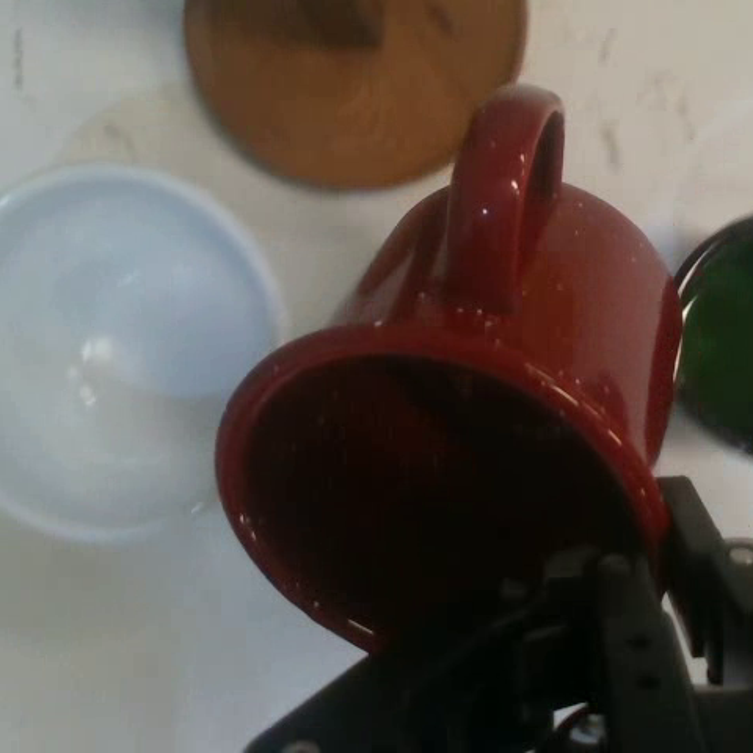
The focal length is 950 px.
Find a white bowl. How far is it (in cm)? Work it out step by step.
Position in the image: (124, 306)
Edge pixels: (127, 168), (127, 534)
Size in pixels = 534 - 168 = 366 px
True size ≈ 14.9 cm
Distance = focal length * true size / size in pixels = 950 * 14.9 / 366 = 38.7 cm
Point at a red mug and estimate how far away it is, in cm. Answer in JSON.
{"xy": [460, 435], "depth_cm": 23.2}
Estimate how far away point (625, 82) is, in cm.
40.7
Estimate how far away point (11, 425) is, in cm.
41.4
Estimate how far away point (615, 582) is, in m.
0.13
